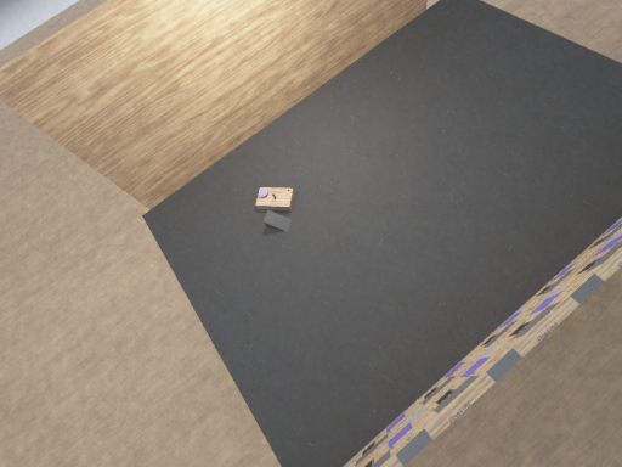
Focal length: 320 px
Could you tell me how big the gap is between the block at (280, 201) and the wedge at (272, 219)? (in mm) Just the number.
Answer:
26
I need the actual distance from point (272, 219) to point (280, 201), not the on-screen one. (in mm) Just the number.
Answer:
79
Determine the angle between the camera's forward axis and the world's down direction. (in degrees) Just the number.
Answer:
27
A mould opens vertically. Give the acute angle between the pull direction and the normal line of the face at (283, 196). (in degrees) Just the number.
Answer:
1
